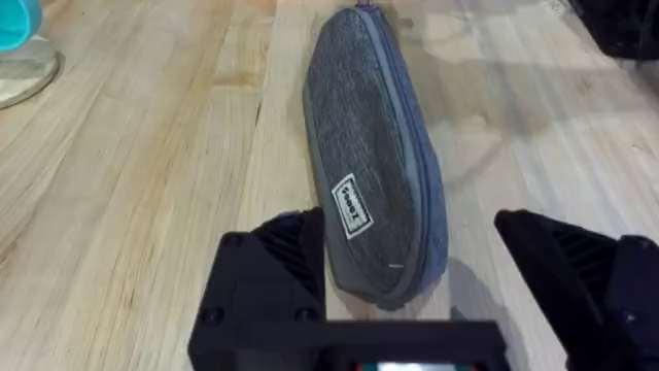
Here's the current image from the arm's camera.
**Question:** How far is the spot at pixel <543, 20> from the spot at pixel <298, 120>?
A) 73.4 centimeters
B) 36.0 centimeters
C) 17.6 centimeters
**Answer:** B

**Question:** farther from camera: the spot at pixel <136, 242> than the spot at pixel <404, 192>?
A) Yes
B) No
**Answer:** A

**Question:** How far back from the spot at pixel <298, 120> is the spot at pixel <449, 31> along the optical axis?
A) 10.4 centimeters
B) 18.0 centimeters
**Answer:** A

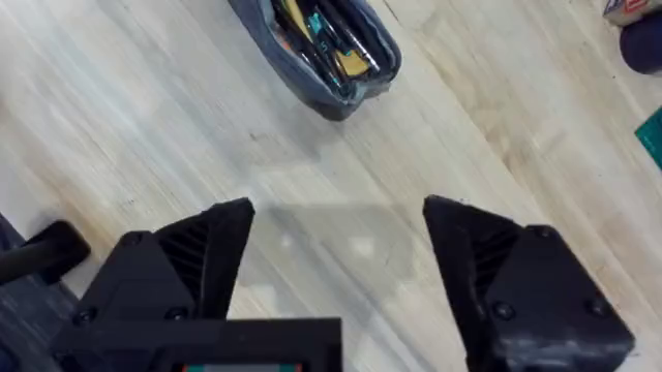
**Question:** How far is the spot at pixel <569, 124> from the spot at pixel <11, 275>?
A) 58.0 centimeters
B) 31.1 centimeters
**Answer:** A

**Question:** farther from camera: the spot at pixel <635, 158> than the spot at pixel <233, 180>?
A) No
B) Yes
**Answer:** B

**Question:** How far back from the spot at pixel <180, 167> is the spot at pixel <569, 124> along the optical axis?
A) 13.2 centimeters
B) 6.7 centimeters
**Answer:** B

